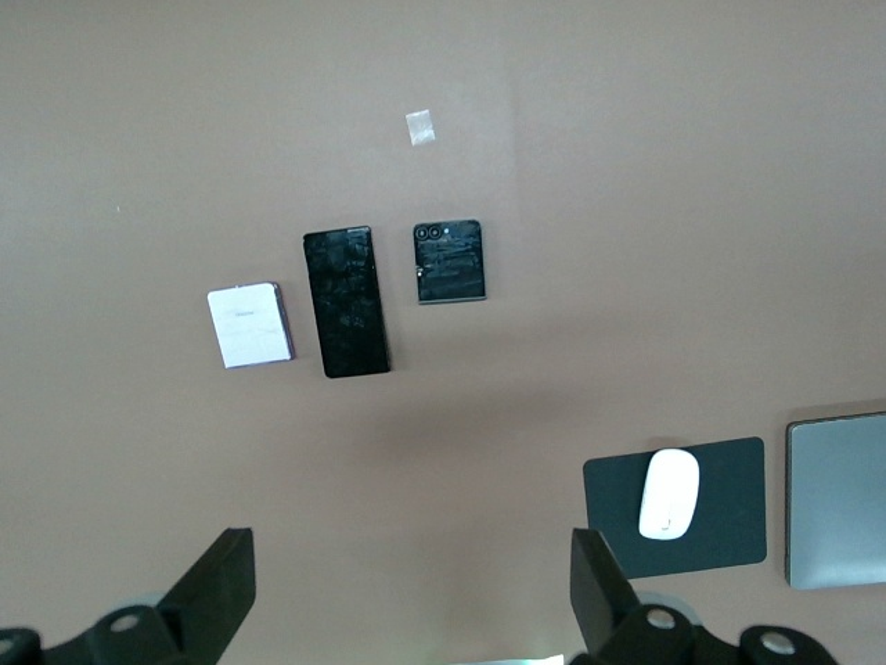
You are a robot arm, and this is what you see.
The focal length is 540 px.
- alignment offset from the tool axis to the long slim black slab: Left: 4 inches, up: 3 inches
- remaining end effector advance to the long slim black slab: 16 inches
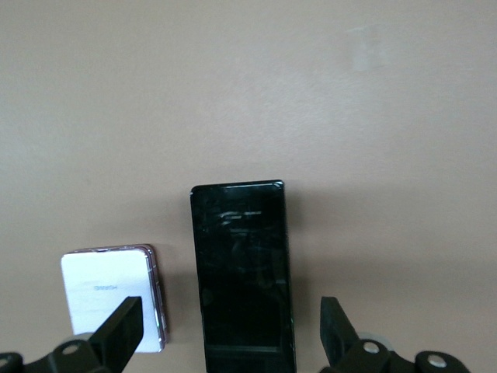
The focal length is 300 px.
- remaining end effector advance to the pale pink-white phone at (109,291): 3 inches
